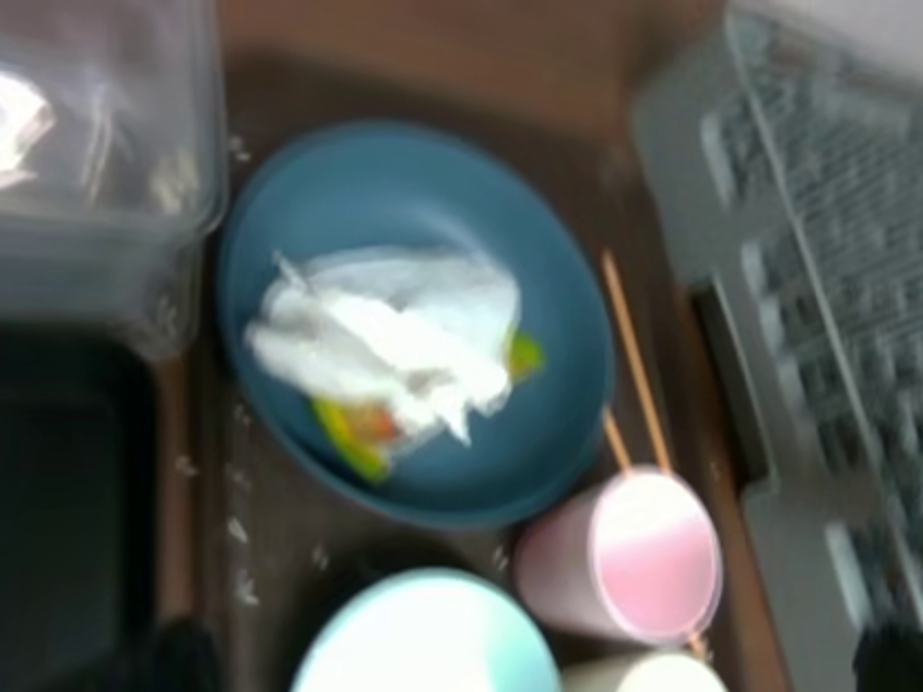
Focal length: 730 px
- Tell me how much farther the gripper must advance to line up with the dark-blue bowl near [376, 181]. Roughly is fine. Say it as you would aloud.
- twelve inches
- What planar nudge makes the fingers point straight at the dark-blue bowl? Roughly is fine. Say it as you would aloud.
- left by three inches, then up by zero inches
